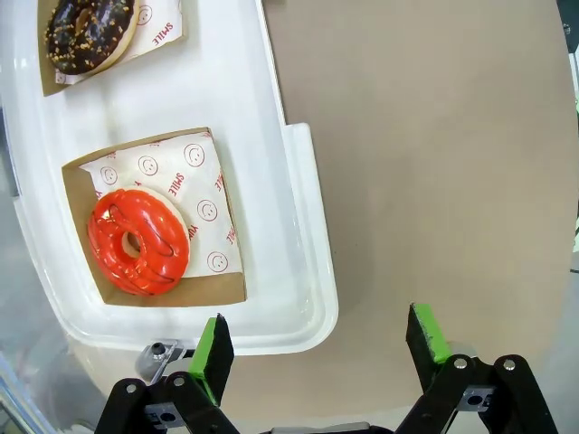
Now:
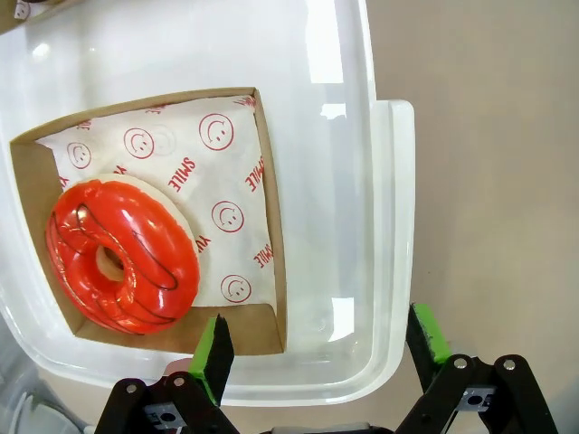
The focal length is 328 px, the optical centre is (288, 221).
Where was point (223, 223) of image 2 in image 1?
[204, 215]
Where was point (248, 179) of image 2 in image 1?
[216, 184]
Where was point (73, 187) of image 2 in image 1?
[106, 195]
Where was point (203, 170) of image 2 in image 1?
[189, 180]
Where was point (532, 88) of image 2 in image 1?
[423, 94]
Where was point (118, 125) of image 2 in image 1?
[134, 154]
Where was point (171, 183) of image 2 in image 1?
[170, 190]
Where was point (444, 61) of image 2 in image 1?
[343, 88]
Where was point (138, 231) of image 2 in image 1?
[150, 220]
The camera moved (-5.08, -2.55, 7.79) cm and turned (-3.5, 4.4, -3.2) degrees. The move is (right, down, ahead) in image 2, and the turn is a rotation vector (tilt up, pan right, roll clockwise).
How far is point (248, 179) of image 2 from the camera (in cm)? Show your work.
In image 1: (216, 184)
Lens distortion: small
Corrected for the turn = (216, 184) rotated by (3.5, -4.4, 3.2) degrees = (191, 158)
Parallax in x = 191 - 248 = -57 px
Pixels from centre = 191 - 288 = -97 px
Depth = (focal length * move right - pixels from centre * move ahead) / parallax = (328 * (-5.08) - (-97) * 7.79) / (-57) = (-1666.24 - (-755.63)) / (-57) = -910.61 / (-57) = 16.0 cm
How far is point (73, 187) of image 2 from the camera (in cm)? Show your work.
In image 1: (106, 195)
Lens distortion: too large to triangulate
Estimated depth: about 14.0 cm
